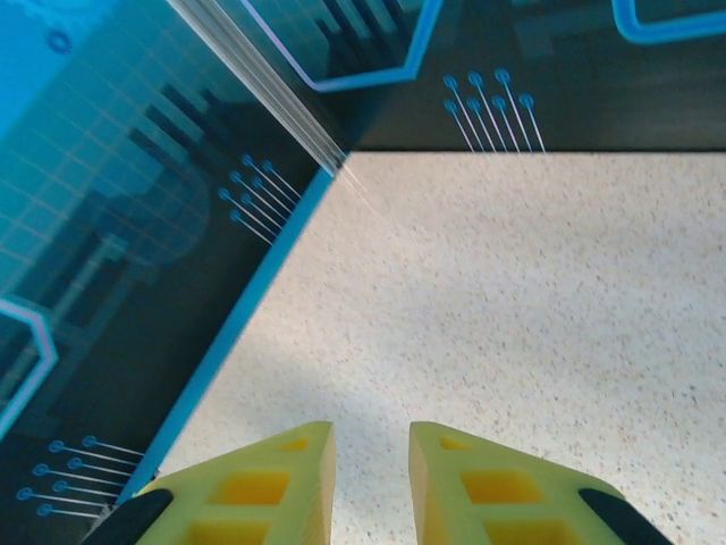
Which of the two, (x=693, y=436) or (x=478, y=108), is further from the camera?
(x=478, y=108)

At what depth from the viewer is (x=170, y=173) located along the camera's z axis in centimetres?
69.8

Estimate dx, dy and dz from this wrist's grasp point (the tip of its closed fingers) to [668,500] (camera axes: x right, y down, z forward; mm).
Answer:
(238, 141, 253)

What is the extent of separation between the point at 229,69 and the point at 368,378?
0.55 m

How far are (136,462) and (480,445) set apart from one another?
32.80 inches

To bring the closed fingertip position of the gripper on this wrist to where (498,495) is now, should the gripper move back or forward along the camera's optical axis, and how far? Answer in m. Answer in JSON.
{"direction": "back", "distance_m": 0.021}

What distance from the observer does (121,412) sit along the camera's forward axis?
0.71 m

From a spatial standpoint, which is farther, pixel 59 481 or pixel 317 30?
pixel 59 481

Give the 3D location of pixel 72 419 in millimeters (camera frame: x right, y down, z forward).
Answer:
(-442, 215, 664)

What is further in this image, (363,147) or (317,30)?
(363,147)

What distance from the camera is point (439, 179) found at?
67.4 centimetres

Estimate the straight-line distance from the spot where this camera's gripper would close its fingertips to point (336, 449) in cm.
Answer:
47.8

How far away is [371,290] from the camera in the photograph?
637mm

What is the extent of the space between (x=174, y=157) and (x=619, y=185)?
629mm

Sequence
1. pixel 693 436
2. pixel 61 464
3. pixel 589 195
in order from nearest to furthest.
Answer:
pixel 693 436
pixel 589 195
pixel 61 464

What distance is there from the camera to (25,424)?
0.62 meters

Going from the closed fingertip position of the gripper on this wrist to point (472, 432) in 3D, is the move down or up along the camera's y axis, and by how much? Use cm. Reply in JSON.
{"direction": "down", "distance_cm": 12.5}

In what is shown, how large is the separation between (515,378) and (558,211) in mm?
211

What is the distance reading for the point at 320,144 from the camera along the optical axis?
2.805 feet

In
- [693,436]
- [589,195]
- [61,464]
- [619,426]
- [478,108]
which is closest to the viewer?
[693,436]

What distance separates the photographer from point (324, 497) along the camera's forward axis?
0.08 m

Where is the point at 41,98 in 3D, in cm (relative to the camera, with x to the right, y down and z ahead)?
(-41.9, -23.2, 56.9)

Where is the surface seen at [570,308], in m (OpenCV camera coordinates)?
(0.216, 0.033, 0.466)

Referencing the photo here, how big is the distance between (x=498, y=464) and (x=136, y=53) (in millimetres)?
750

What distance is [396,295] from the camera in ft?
1.99

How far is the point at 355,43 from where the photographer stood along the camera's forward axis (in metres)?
0.59

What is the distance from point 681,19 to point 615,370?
311 mm
